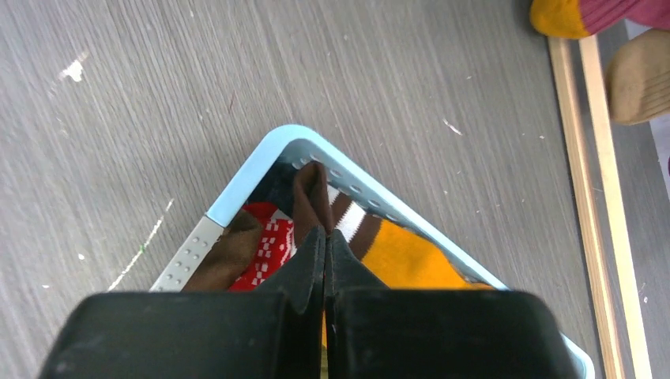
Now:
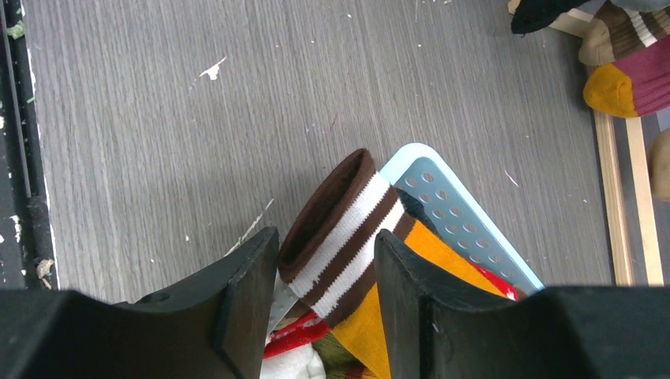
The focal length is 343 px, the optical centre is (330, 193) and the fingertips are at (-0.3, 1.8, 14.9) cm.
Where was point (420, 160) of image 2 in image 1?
[296, 142]
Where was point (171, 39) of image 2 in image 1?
[12, 41]
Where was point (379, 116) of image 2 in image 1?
[286, 86]
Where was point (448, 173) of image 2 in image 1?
[330, 149]
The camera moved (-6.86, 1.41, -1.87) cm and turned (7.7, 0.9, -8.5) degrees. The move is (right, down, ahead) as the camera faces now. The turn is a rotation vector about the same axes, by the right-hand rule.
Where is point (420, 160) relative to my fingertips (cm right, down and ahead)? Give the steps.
Match in image 1: (296, 142)
Lens distortion: small
Corrected for the turn = (296, 142) rotated by (-7.7, -0.9, 8.5) degrees = (295, 183)
Disparity in x = 295 − 420 = -125 px
Pixels from centre = 295 − 330 = -35 px
Depth = (focal length × move right − pixels from centre × move ahead) / disparity = (343 × (-6.86) − (-35) × (-1.87)) / (-125) = (-2352.98 − 65.45) / (-125) = -2418.43 / (-125) = 19.3 cm
Right of the camera = (x − centre x) × depth / focal length = (420 − 330) × 19.3 / 343 = 5.1 cm
Down from the camera = (y − centre y) × depth / focal length = (160 − 193) × 19.3 / 343 = -1.9 cm
From the fingertips = (right, down, depth) − fingertips = (5.1, -1.9, 19.3) − (-0.3, 1.8, 14.9) = (5.4, -3.7, 4.4) cm
Would closing now pinch that exact spot? no
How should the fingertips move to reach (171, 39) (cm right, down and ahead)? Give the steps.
Match in image 1: (12, 41)
Lens distortion: small
Corrected for the turn = (12, 41) rotated by (-7.7, -0.9, 8.5) degrees = (42, 49)
Disparity in x = 42 − 171 = -129 px
Pixels from centre = 42 − 330 = -288 px
Depth = (focal length × move right − pixels from centre × move ahead) / disparity = (343 × (-6.86) − (-288) × (-1.87)) / (-129) = (-2352.98 − 538.56) / (-129) = -2891.54 / (-129) = 22.4 cm
Right of the camera ≈ -10.6 cm
Down from the camera ≈ -10.2 cm
From the fingertips = (right, down, depth) − fingertips = (-10.6, -10.2, 22.4) − (-0.3, 1.8, 14.9) = (-10.3, -12.0, 7.5) cm
Would closing now pinch that exact spot? no
